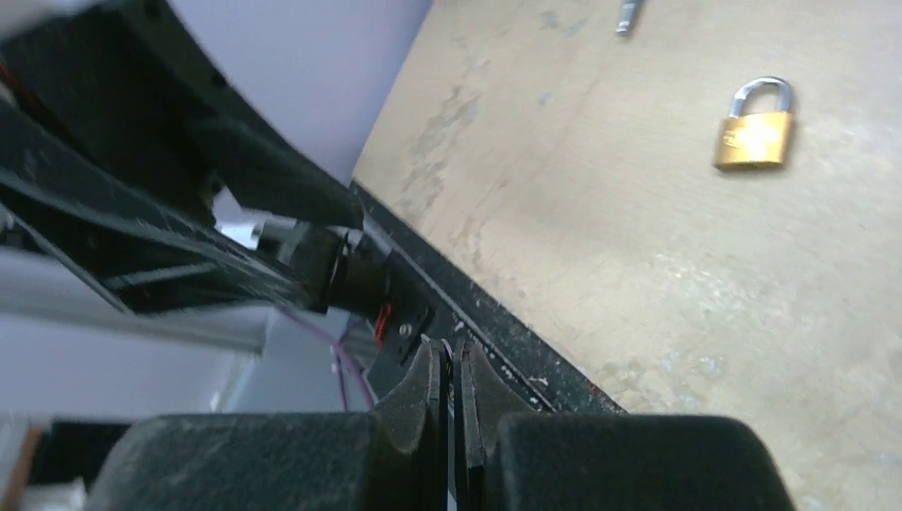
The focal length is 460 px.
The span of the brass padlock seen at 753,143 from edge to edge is 3.7cm.
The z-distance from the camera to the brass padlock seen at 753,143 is 27.0cm.
